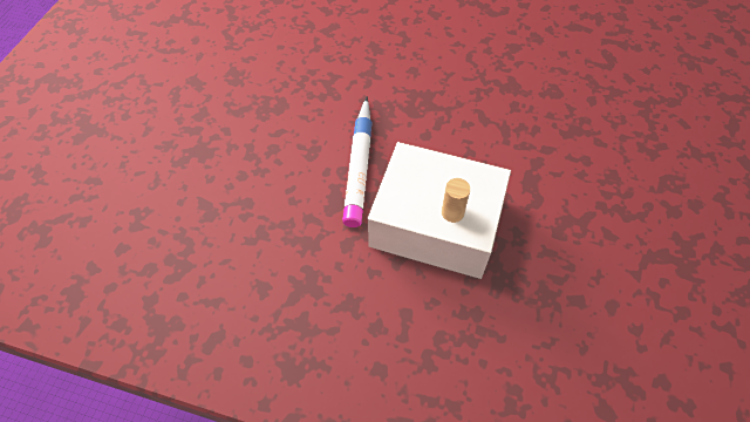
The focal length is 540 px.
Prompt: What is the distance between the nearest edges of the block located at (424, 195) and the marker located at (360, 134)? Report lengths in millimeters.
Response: 10 mm

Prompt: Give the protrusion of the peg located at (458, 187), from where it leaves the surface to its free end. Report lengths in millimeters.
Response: 28 mm

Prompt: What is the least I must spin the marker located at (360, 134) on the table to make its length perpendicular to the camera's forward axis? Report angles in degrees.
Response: 85 deg

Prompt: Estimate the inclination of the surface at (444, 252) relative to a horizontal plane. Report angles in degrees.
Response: 90 deg

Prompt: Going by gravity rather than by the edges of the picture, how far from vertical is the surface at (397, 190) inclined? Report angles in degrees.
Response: 90 deg

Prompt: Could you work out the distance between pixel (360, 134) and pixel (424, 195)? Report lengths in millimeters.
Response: 87 mm

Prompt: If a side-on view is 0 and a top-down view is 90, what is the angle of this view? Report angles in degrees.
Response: 58 deg

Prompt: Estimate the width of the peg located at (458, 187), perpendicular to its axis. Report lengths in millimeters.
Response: 15 mm

